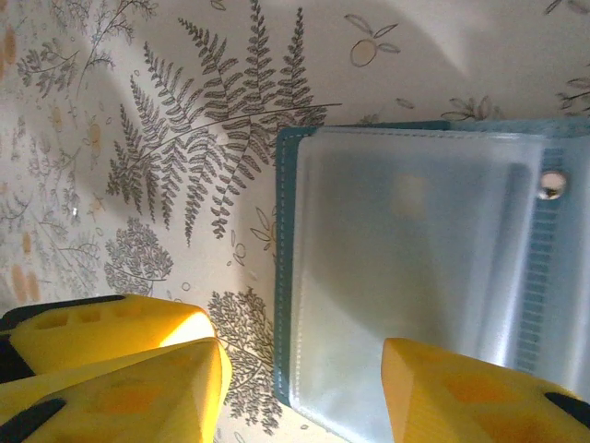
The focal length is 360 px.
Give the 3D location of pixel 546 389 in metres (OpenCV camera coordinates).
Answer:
(0.045, 0.030, 0.064)

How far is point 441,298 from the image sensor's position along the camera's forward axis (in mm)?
90

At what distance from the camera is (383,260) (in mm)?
99

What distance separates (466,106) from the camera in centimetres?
9.4

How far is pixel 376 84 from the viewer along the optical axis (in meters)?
0.108

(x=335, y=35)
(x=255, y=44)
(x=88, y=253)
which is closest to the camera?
(x=335, y=35)

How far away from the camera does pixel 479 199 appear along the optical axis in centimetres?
8.2

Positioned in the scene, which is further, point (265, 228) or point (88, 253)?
point (88, 253)

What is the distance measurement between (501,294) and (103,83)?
22.3cm

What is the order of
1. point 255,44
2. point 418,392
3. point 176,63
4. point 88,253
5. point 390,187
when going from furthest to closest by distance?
point 88,253 → point 176,63 → point 255,44 → point 390,187 → point 418,392

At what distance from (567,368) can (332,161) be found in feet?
0.245

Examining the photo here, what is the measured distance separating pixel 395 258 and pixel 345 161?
0.100 feet

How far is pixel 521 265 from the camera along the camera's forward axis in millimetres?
80

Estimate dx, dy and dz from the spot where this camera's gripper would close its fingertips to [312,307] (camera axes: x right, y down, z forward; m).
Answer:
(0.004, -0.007, 0.025)

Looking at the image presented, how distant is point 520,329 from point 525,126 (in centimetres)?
4.7

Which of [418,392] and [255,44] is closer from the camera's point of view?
[418,392]

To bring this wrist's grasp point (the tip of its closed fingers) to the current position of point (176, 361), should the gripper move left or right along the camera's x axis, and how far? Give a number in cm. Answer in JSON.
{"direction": "left", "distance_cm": 2.8}

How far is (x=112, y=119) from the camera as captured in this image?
0.203 m

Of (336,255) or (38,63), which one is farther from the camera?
(38,63)

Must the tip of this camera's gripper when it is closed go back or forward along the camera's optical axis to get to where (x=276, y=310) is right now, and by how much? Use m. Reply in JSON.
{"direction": "forward", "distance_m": 0.047}

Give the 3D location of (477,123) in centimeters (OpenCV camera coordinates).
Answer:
(4.2, -2.3, 8.3)

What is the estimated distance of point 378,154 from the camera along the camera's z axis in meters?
0.095

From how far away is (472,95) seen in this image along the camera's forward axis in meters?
0.092

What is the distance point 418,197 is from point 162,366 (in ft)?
0.232

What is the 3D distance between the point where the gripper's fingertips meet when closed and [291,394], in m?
0.053

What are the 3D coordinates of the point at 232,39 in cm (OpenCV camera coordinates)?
(-2.6, -7.2, 14.1)

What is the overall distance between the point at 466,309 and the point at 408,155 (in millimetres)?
40
